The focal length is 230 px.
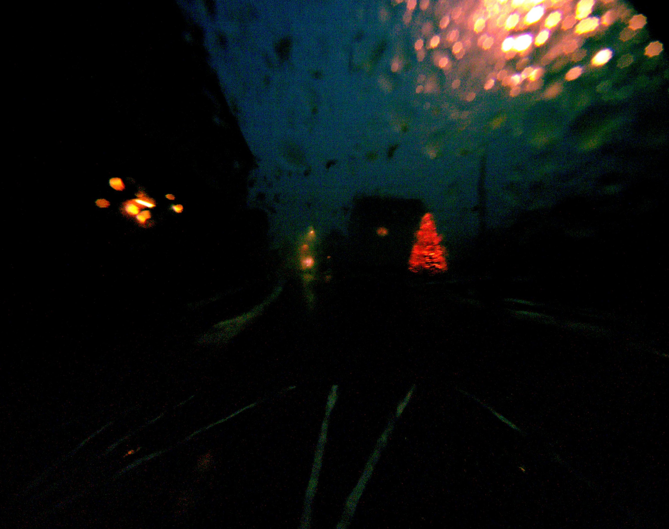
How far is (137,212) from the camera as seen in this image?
20.7 ft

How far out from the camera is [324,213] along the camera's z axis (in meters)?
13.9

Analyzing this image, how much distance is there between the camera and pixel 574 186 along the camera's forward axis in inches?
376

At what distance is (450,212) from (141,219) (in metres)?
7.86

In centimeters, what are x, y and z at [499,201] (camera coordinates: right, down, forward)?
(85, -34, 123)

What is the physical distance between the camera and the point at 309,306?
9.24m

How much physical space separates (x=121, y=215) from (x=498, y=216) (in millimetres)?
7665

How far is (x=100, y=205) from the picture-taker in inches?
209

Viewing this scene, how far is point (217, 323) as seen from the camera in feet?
20.4

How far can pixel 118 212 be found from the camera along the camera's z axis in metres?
5.66

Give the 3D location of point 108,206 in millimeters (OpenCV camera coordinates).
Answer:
(-5205, -1395, 5384)

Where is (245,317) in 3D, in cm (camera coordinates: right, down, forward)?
(-269, 149, 703)

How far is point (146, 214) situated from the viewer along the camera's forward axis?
6619mm

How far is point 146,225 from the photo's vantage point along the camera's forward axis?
660 centimetres
